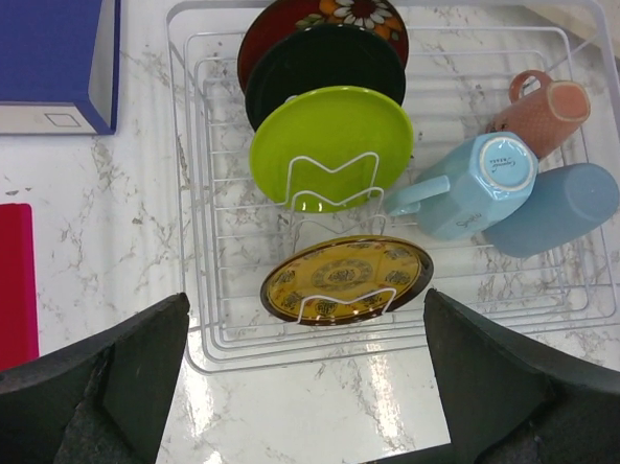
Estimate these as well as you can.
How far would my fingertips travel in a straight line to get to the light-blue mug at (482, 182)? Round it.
23cm
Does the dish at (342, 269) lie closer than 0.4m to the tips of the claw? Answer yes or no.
yes
